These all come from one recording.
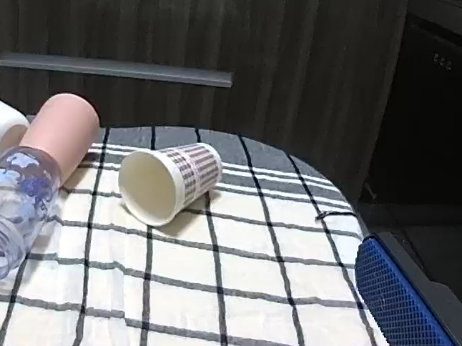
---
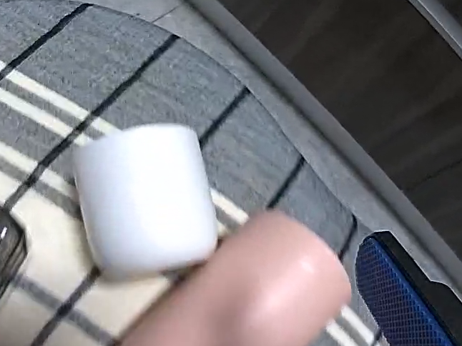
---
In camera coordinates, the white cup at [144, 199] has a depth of seven inches.
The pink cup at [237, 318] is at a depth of seven inches.
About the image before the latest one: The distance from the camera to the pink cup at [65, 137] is seventeen inches.
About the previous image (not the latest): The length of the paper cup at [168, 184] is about four inches.
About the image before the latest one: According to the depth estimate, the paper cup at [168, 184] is fifteen inches from the camera.
